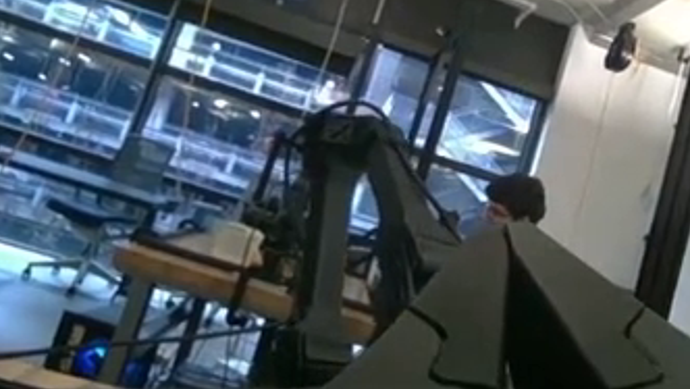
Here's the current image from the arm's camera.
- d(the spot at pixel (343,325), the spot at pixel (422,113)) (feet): 12.9
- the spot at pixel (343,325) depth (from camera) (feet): 2.5
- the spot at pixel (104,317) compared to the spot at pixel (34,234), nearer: spot at pixel (104,317)
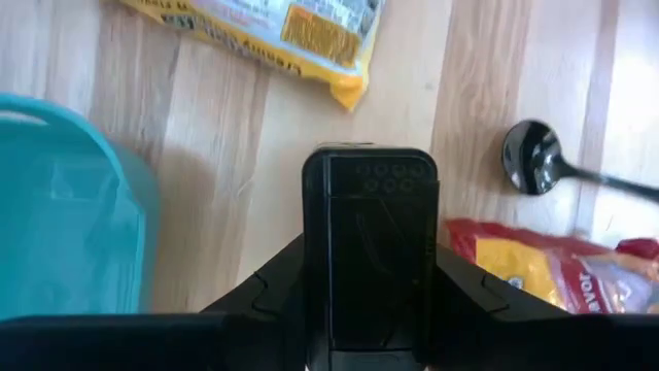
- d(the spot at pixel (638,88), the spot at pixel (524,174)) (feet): 0.3
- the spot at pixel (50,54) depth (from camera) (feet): 0.5
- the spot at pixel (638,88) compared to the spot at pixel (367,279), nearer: spot at pixel (367,279)
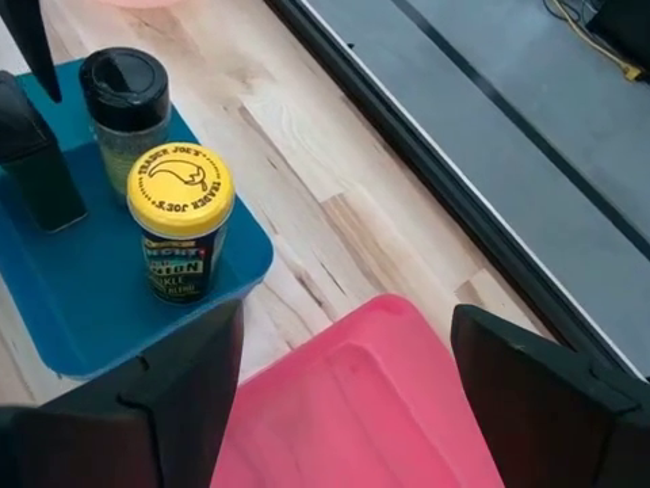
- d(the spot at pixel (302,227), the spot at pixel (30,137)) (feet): 0.6
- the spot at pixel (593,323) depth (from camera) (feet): 1.2
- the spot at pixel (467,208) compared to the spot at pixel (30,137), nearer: spot at pixel (30,137)
